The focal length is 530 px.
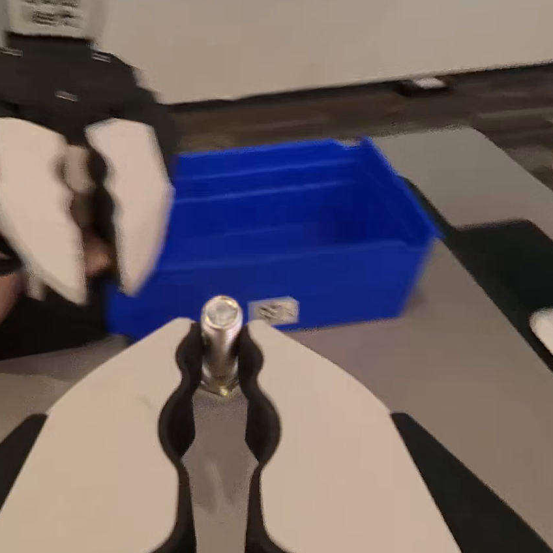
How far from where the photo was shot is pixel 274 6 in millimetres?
2858

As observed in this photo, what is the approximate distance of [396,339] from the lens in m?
0.515

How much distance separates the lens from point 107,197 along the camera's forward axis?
20.2 centimetres

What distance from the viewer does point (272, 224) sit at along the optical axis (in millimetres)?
666

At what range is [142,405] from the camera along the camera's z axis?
0.094m

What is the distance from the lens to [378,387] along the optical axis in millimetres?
465

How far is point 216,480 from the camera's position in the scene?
1.261 feet

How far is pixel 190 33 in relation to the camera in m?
2.815

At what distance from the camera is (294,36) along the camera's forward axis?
9.694 ft
